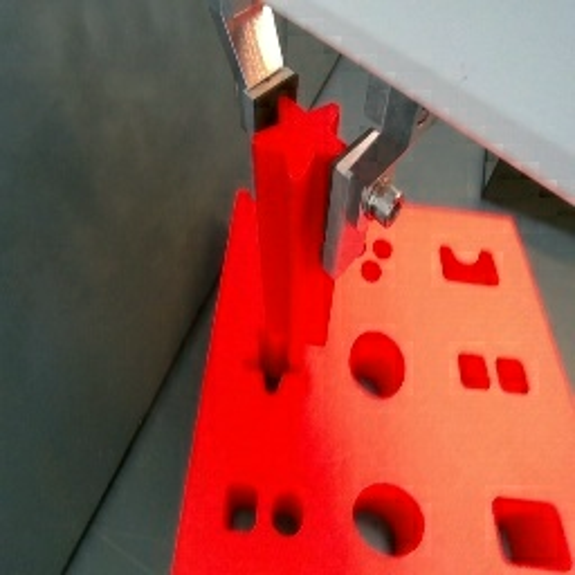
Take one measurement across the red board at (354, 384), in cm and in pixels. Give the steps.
Physical size ≈ 22.8 cm
Edge pixels: (205, 384), (567, 384)
Size in the image = 567 − 205 = 362 px
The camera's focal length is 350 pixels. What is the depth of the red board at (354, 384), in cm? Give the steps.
Distance = focal length × physical size / size in the image = 350 × 22.8 / 362 = 22.0 cm
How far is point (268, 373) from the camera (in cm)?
24.9
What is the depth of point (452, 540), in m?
0.180
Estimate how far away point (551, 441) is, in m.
0.205
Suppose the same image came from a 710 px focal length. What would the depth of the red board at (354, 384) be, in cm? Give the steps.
Distance = focal length × physical size / size in the image = 710 × 22.8 / 362 = 44.7 cm
